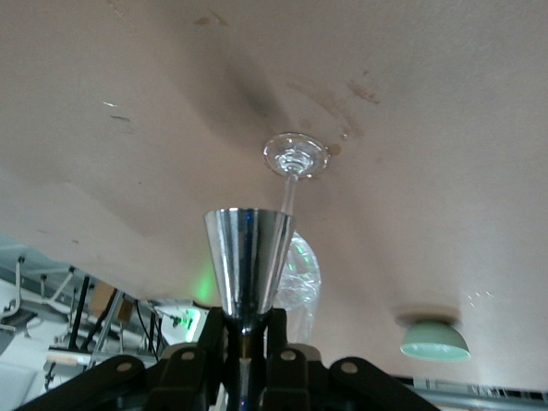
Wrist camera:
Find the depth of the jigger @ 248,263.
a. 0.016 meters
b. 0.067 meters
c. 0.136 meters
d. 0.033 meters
c.
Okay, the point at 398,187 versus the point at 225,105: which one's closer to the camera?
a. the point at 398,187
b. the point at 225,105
b.
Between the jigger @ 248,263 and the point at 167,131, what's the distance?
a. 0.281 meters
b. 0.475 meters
a.
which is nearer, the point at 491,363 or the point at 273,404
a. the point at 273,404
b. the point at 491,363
a.
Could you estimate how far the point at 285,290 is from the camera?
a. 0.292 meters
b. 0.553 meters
a.
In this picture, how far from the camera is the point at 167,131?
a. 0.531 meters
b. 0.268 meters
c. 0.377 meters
c.
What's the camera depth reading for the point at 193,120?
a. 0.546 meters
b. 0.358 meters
b.
